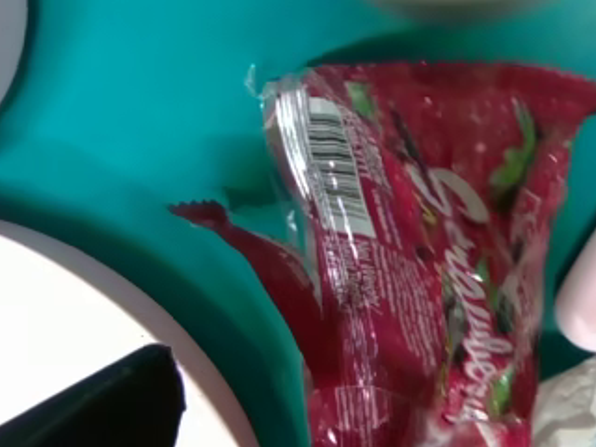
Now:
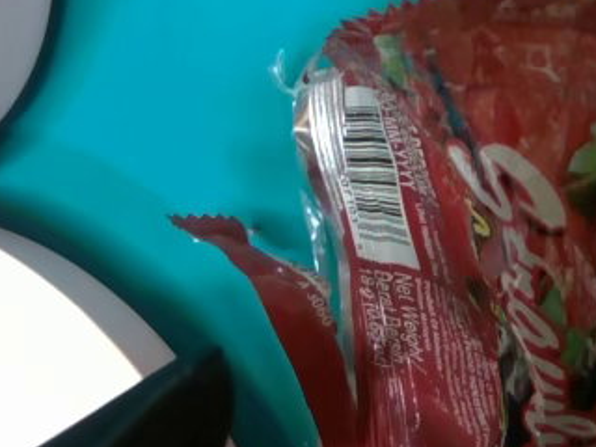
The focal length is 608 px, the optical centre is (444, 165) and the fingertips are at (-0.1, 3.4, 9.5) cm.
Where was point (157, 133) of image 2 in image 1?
[137, 130]
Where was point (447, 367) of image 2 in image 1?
[400, 309]
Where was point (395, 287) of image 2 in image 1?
[355, 251]
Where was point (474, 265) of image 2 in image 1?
[421, 237]
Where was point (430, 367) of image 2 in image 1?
[385, 309]
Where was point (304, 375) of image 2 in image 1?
[293, 326]
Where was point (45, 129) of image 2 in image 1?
[29, 128]
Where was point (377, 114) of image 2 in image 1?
[338, 121]
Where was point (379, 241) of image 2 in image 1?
[340, 216]
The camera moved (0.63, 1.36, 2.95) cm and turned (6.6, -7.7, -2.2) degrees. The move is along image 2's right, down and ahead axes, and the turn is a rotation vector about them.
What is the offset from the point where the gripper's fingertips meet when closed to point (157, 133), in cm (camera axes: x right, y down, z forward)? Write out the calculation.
Match in image 1: (137, 130)
Lens distortion: small
Without the rotation = (137, 130) rotated by (-6.6, 7.7, 2.2) degrees = (234, 191)
Shift in x = 234 - 157 = 77 px
Pixels from centre = 234 - 444 = -210 px
Depth = (focal length × move right - pixels from centre × move ahead) / shift = (608 × 0.63 - (-210) × 2.95) / 77 = (383.04 - (-619.5)) / 77 = 1002.54 / 77 = 13.0 cm
Right of the camera = (x - centre x) × depth / focal length = (157 - 444) × 13.0 / 608 = -6.1 cm
Down from the camera = (y - centre y) × depth / focal length = (133 - 165) × 13.0 / 608 = -0.7 cm
Offset = (right, down, depth) - fingertips = (-6.1, -0.7, 13.0) - (-0.1, 3.4, 9.5) = (-6.0, -4.1, 3.5) cm
Is that point where the fingertips would close? no
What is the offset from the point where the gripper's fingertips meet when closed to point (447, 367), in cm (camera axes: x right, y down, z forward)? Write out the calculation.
Match in image 1: (400, 309)
Lens distortion: small
Without the rotation = (400, 309) rotated by (-6.6, 7.7, 2.2) degrees = (475, 385)
Shift in x = 475 - 447 = 28 px
Pixels from centre = 475 - 444 = 31 px
Depth = (focal length × move right - pixels from centre × move ahead) / shift = (608 × 0.63 - 31 × 2.95) / 28 = (383.04 - 91.45) / 28 = 291.59 / 28 = 10.4 cm
Right of the camera = (x - centre x) × depth / focal length = (447 - 444) × 10.4 / 608 = 0.1 cm
Down from the camera = (y - centre y) × depth / focal length = (367 - 165) × 10.4 / 608 = 3.5 cm
Offset = (right, down, depth) - fingertips = (0.1, 3.5, 10.4) - (-0.1, 3.4, 9.5) = (0.2, 0.1, 0.9) cm
Is that point where the fingertips would close? maybe
